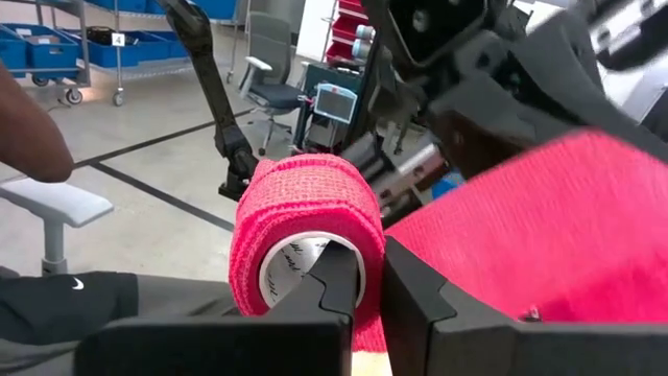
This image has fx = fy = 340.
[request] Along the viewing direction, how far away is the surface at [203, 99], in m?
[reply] The depth is 3.79 m.
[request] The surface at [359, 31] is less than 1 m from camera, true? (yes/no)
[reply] No.
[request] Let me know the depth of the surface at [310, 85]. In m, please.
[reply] Its depth is about 2.56 m.
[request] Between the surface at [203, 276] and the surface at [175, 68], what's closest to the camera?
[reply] That would be the surface at [203, 276].
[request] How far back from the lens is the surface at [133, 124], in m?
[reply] Somewhere near 2.88 m.
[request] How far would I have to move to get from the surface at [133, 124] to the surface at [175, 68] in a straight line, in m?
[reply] About 1.23 m, straight-line.
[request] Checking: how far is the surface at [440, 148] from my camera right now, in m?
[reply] It's roughly 0.16 m from the lens.
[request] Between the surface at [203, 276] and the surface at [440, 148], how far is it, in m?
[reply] That's roughly 1.73 m.
